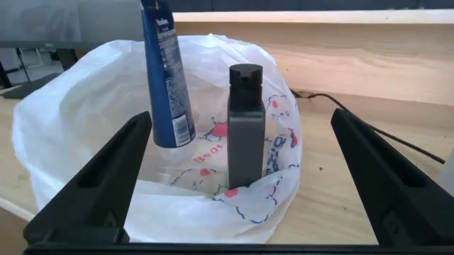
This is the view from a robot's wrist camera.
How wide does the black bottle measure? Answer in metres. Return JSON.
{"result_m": 0.033}

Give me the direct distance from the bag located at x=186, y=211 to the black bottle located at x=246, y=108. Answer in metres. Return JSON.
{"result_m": 0.108}

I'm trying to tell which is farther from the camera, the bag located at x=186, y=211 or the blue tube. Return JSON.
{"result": "blue tube"}

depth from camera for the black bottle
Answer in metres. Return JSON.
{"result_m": 0.215}

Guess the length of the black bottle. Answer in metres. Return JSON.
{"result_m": 0.122}

